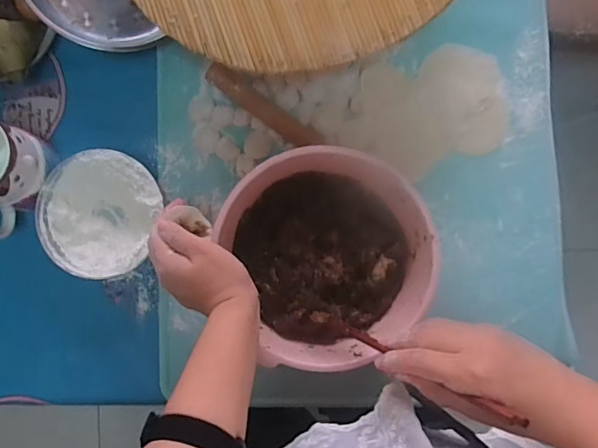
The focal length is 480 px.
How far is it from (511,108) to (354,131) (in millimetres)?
188

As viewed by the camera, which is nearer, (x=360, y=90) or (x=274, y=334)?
(x=274, y=334)

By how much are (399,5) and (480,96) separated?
0.590 ft

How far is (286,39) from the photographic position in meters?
0.462

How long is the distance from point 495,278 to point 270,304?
0.266 metres

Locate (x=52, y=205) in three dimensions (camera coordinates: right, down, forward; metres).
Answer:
(-0.282, -0.021, 0.513)

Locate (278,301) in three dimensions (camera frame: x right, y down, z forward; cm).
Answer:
(-2.4, 8.2, 51.2)

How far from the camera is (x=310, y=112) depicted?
570 mm

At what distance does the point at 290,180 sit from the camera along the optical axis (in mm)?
532

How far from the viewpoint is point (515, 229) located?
1.960 feet

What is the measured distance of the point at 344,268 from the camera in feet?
1.735

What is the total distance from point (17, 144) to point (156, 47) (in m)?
0.213

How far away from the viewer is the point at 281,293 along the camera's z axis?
0.513 m

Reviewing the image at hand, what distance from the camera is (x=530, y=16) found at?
62.2 cm

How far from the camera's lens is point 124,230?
539 mm

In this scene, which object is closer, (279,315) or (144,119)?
(279,315)

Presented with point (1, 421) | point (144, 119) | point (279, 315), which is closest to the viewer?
point (279, 315)

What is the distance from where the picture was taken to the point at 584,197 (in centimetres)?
204.7

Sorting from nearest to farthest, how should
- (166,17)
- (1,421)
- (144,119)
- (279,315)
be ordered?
(166,17)
(279,315)
(144,119)
(1,421)

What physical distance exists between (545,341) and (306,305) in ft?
0.931

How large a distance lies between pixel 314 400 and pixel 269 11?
415mm

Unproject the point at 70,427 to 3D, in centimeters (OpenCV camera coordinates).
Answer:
(-84.7, 75.4, 168.0)

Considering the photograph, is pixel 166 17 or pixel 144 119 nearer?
pixel 166 17
